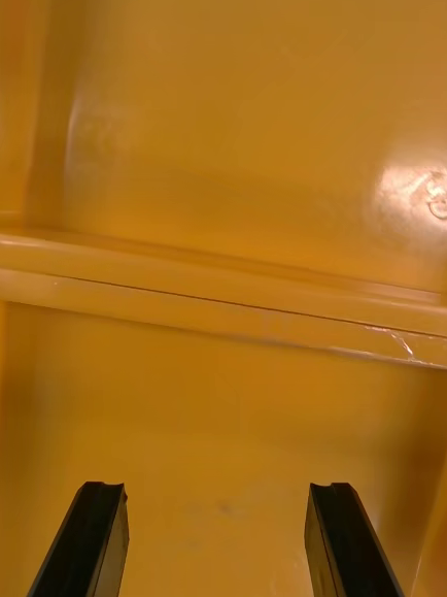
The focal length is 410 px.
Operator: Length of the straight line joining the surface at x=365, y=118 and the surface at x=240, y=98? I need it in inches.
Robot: Around 3.0 in.
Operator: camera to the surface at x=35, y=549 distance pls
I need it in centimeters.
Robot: Around 26.9 cm.
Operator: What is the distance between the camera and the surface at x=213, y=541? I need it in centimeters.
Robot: Around 27.6 cm.
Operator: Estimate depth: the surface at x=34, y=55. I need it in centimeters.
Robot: Around 22.7 cm.
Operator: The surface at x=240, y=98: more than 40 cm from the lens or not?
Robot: No.
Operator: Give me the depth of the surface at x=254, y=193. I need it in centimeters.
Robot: Around 24.7 cm.
